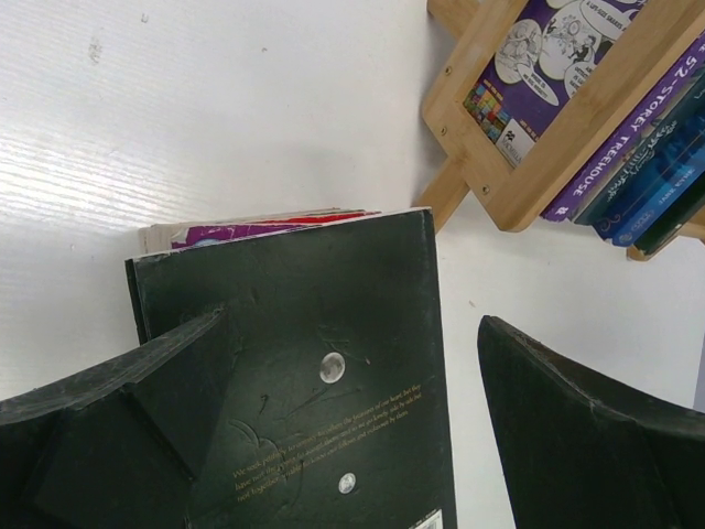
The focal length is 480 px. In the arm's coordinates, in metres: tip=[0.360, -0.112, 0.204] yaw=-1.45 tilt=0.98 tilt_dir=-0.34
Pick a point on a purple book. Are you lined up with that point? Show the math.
Purple book: at (672, 87)
Going straight down, the gripper lands at: (283, 304)
Gap right in the picture ≈ 0.207 m
Gap up in the picture ≈ 0.111 m
Picture right, in the arm's axes = (cos(yaw), sin(yaw)) = (cos(-1.45), sin(-1.45)) = (0.121, -0.993)
Picture up, in the arm's axes = (-sin(yaw), cos(yaw)) = (0.993, 0.121)
Move = gap right × picture right + gap up × picture up = 0.207 × (0.121, -0.993) + 0.111 × (0.993, 0.121) = (0.135, -0.192) m
New position = tip + move = (0.360, -0.112) + (0.135, -0.192) = (0.495, -0.304) m
Distance to move = √(0.135² + (-0.192)²) = 0.235 m
Lined up (within 0.02 m)? 0.235 ≥ 0.02, so no
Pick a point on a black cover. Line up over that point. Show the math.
Black cover: at (325, 289)
Going straight down, the gripper lands at: (283, 304)
Gap right in the picture ≈ 0.021 m
Gap up in the picture ≈ 0.005 m
Picture right, in the arm's axes = (cos(yaw), sin(yaw)) = (cos(-1.45), sin(-1.45)) = (0.121, -0.993)
Picture up, in the arm's axes = (-sin(yaw), cos(yaw)) = (0.993, 0.121)
Move = gap right × picture right + gap up × picture up = 0.021 × (0.121, -0.993) + 0.005 × (0.993, 0.121) = (0.008, -0.020) m
New position = tip + move = (0.360, -0.112) + (0.008, -0.020) = (0.368, -0.132) m
Distance to move = √(0.008² + (-0.020)²) = 0.022 m
Already lined up (within 0.02 m)? 0.022 ≥ 0.02, so no
